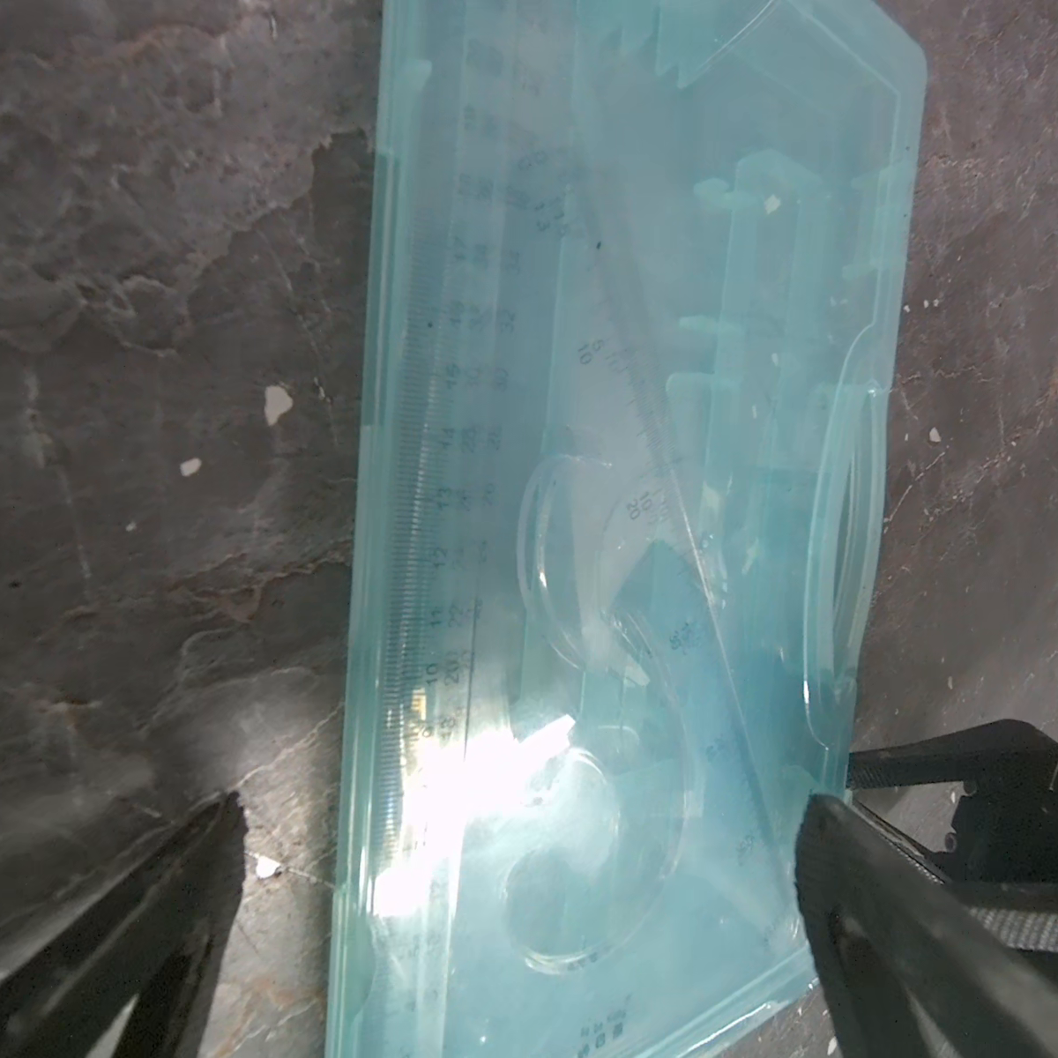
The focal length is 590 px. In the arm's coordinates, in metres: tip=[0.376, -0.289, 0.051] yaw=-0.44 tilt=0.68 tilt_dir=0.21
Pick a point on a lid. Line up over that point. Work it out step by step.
Lid: at (650, 167)
Spot straight below the gripper: (439, 760)
Error right in the picture ≈ 0.050 m
Error up in the picture ≈ 0.120 m
Picture right, in the arm's axes = (cos(yaw), sin(yaw)) = (cos(-0.44), sin(-0.44)) = (0.905, -0.426)
Picture up, in the arm's axes = (-sin(yaw), cos(yaw)) = (0.426, 0.905)
Move = error right * picture right + error up * picture up = 0.050 * (0.905, -0.426) + 0.120 * (0.426, 0.905) = (0.096, 0.087) m
New position = tip + move = (0.376, -0.289) + (0.096, 0.087) = (0.472, -0.202) m
Length of the move = sqrt(0.096^2 + 0.087^2) = 0.130 m
Lined up before moving (within 0.02 m)? 0.130 >= 0.02, so no
